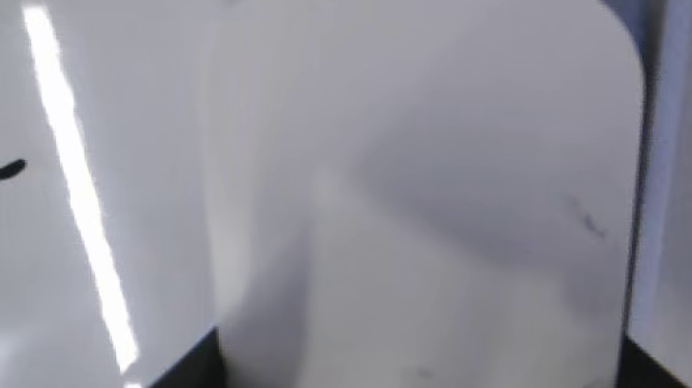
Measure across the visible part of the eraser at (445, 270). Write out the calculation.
True span ~ 5.9 cm
Edge pixels: (214, 270), (626, 270)
Apparent span = 626 - 214 = 412 px
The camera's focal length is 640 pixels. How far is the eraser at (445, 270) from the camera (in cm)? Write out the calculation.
Distance from the camera = focal length * true span / apparent span = 640 * 5.9 / 412 = 9.2 cm
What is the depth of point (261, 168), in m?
0.088
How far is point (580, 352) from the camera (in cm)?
9.4
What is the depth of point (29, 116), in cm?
12.3
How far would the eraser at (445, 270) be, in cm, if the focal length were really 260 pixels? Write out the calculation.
Distance from the camera = focal length * true span / apparent span = 260 * 5.9 / 412 = 3.7 cm
